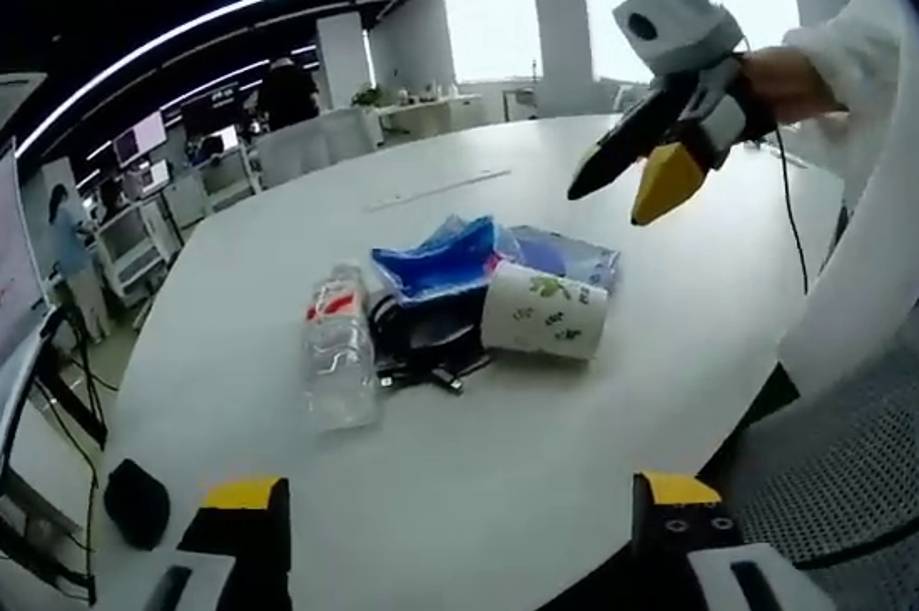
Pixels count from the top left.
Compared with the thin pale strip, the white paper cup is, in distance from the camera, closer.
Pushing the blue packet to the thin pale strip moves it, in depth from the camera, farther
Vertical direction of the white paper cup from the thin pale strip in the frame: down
